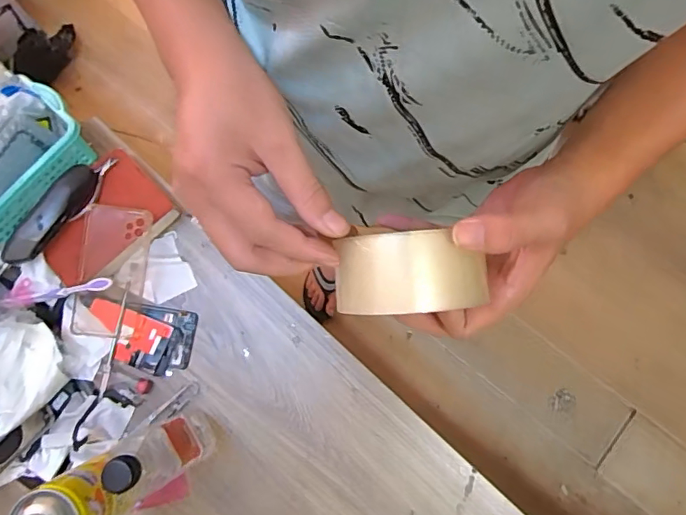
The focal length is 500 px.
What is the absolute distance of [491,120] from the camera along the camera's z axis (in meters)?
0.302

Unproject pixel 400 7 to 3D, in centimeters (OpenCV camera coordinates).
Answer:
(2.8, -12.2, 24.2)

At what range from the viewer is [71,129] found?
0.616 meters

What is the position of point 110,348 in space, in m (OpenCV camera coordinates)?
(-0.290, 0.113, 0.637)

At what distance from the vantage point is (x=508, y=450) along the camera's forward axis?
1.312 meters

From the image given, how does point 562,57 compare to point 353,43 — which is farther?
point 353,43

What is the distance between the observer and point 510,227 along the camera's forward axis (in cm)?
29.1

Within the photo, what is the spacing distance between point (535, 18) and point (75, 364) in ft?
2.060

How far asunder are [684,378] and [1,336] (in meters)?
1.491

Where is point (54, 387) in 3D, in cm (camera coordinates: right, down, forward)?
(-34.3, 15.4, 60.9)

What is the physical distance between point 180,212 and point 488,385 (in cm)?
99.6

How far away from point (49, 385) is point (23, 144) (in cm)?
29.3

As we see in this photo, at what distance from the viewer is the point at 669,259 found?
4.535ft

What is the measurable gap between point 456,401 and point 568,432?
293 mm

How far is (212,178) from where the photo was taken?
282mm

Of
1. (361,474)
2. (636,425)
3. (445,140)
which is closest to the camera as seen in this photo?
(445,140)

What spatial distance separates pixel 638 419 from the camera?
129.5cm

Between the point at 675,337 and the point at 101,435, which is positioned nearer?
the point at 101,435

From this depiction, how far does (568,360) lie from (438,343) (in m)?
0.347

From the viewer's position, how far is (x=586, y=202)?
1.113 ft

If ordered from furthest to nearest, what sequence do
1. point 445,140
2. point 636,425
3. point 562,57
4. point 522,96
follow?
point 636,425 > point 445,140 > point 522,96 > point 562,57

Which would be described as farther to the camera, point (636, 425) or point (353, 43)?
point (636, 425)

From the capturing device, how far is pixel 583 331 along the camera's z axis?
1359 millimetres
